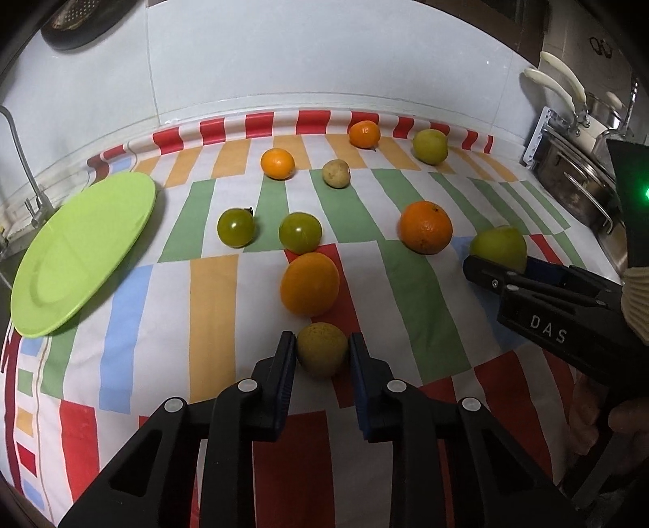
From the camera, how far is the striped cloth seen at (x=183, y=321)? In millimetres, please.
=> 134 mm
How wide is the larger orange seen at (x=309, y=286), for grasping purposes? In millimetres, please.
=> 31 mm
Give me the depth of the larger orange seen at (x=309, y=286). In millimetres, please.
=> 126 mm
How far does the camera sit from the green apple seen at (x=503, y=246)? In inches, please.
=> 5.4 in
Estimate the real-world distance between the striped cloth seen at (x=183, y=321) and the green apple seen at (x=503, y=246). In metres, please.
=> 0.215 m
